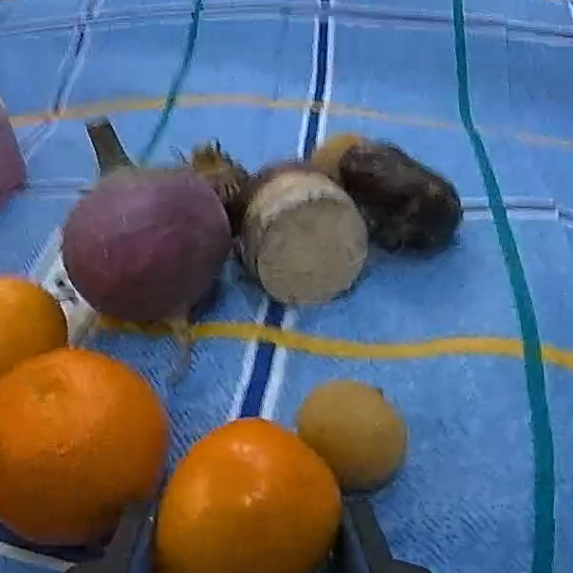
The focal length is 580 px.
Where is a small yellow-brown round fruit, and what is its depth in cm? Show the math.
Position in the image: (343, 421)
Endpoints: (317, 386), (392, 475)
Size in pixels = sqrt((392 - 317)**2 + (475 - 386)**2) = 116 px
Actual size ~ 2.6 cm
Distance = focal length * actual size / size in pixels = 580 * 2.6 / 116 = 13.0 cm
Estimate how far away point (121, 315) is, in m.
0.172
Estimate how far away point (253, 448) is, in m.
0.108
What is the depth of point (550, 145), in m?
0.240
